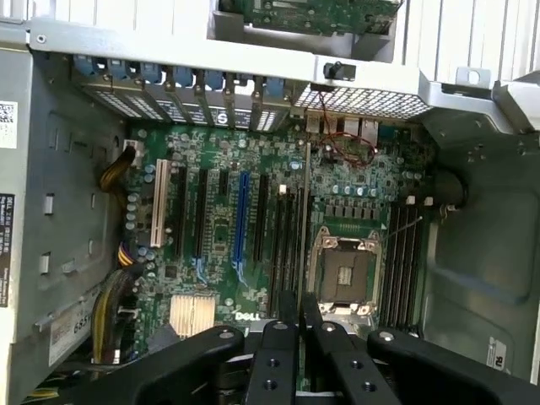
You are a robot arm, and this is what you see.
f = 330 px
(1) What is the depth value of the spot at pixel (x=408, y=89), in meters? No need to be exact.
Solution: 0.20 m
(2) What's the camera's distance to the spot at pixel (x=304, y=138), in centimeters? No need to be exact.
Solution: 35 cm
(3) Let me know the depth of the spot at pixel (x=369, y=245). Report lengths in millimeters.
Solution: 358 mm
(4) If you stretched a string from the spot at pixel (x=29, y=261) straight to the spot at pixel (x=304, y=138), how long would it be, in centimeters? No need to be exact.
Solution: 26 cm
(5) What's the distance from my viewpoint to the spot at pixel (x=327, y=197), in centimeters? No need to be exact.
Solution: 36 cm
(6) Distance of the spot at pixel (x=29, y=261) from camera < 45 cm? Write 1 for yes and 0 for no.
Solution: 1
